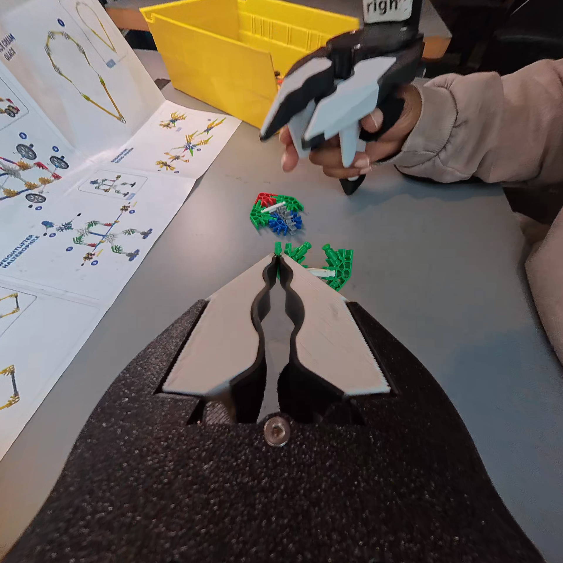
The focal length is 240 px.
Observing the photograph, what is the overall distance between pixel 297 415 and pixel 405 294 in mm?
150

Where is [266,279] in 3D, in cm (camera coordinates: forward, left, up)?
(11.4, 0.7, 0.1)

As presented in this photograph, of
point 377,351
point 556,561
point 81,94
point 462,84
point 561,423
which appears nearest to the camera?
point 377,351

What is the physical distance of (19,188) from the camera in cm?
27.5

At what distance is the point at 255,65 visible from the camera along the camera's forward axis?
311mm

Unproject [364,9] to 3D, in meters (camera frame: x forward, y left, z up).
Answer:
(0.203, -0.072, 0.234)

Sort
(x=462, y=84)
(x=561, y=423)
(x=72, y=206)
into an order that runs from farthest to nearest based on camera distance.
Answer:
(x=72, y=206), (x=462, y=84), (x=561, y=423)

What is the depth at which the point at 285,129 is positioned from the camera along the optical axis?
20.4cm

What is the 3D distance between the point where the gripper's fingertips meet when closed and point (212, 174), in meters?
0.239

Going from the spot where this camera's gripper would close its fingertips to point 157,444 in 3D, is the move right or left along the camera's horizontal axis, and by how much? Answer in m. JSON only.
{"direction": "left", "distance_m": 0.026}

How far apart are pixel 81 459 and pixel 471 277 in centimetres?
30.8

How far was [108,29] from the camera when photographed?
33.1cm

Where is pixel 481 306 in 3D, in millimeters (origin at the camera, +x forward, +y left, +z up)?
(225, -190, -24)

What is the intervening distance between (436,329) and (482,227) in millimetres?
161

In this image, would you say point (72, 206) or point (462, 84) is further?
point (72, 206)

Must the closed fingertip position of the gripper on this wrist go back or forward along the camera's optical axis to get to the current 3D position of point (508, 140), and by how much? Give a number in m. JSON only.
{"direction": "forward", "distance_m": 0.125}

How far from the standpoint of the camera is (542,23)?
74.7 centimetres

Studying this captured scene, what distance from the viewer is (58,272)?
235 millimetres

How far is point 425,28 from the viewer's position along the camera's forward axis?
499mm

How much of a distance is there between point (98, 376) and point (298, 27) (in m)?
0.611

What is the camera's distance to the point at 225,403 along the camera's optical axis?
65 millimetres

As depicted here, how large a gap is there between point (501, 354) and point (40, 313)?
1.327ft

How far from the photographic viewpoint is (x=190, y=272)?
0.789ft

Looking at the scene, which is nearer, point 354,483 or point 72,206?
point 354,483

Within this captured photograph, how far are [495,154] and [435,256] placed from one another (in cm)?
15.9

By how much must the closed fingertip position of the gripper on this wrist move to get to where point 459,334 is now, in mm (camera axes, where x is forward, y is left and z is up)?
(58, -159, -62)

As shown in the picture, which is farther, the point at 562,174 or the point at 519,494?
the point at 562,174
